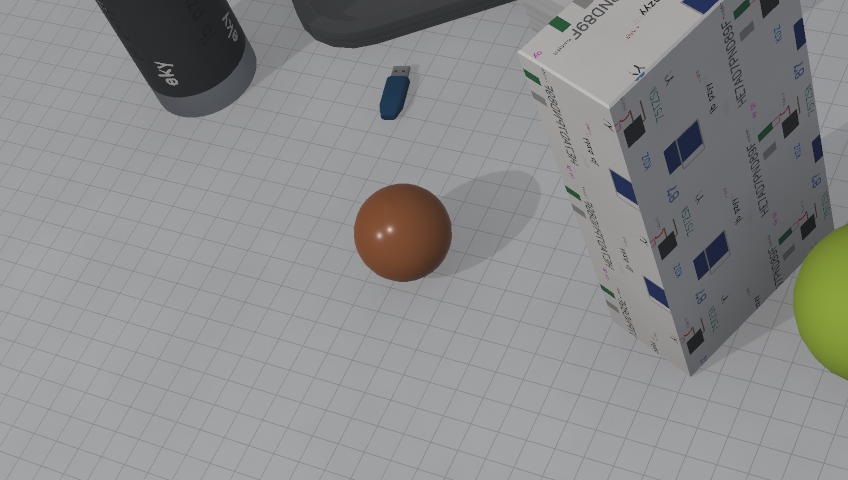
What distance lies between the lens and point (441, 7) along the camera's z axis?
0.768 m

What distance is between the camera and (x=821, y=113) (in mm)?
689

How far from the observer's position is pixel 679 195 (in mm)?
563

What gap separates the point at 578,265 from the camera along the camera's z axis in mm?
679

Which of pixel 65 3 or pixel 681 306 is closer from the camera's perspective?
pixel 681 306

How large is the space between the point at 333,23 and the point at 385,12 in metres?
0.025

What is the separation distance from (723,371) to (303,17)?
0.900 feet

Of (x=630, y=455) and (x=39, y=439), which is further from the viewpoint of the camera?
(x=39, y=439)

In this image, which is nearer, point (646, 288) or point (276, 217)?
point (646, 288)

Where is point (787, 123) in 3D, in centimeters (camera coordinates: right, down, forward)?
(12.6, -4.0, 58.7)

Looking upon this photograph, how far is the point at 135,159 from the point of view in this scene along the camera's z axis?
781mm

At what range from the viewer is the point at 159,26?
0.736 metres

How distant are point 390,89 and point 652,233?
0.727 feet

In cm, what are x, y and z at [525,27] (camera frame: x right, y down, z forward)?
(4.5, -9.5, 76.1)

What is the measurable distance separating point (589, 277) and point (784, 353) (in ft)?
0.280

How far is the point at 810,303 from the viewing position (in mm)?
588

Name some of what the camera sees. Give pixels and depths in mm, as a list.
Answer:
- box [684, 157]: 553 mm

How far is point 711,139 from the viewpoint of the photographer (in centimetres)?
55.8
